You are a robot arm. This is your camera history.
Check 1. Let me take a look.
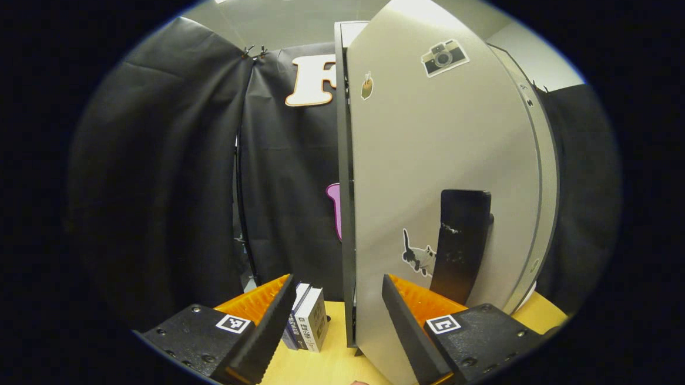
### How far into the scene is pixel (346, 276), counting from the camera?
29.6 cm.

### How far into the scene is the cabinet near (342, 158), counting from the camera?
28.4 cm.

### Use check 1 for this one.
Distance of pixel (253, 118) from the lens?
62.2 cm.

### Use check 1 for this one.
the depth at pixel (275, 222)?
66.5 cm.

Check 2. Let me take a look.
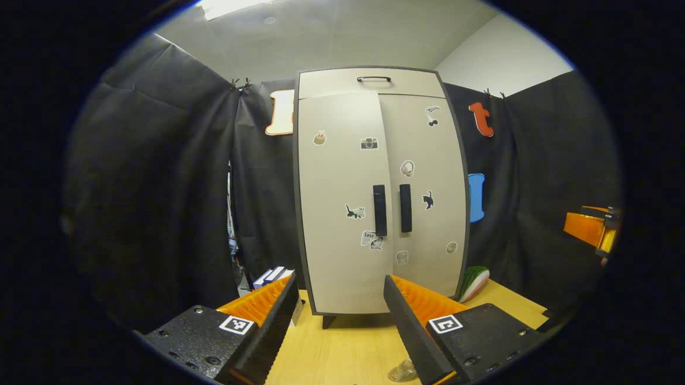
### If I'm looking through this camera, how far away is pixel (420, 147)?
47.0 cm.

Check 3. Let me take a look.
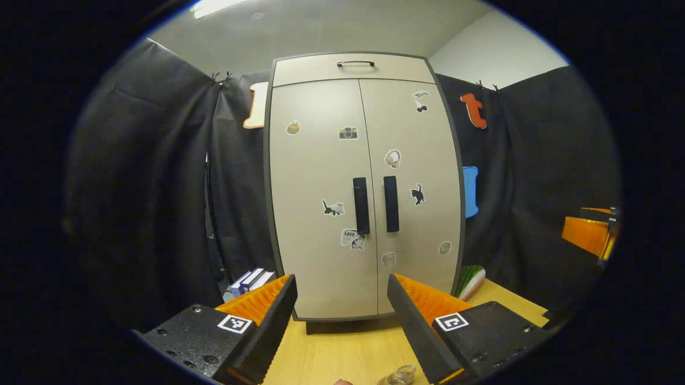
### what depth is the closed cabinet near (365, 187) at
40.7 cm.

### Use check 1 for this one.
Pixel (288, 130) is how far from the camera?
63.7 cm.

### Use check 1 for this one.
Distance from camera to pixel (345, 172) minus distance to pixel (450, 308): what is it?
20.9 cm.

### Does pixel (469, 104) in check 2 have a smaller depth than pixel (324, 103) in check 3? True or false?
False.

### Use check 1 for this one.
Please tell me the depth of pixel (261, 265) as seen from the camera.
64.9 cm.

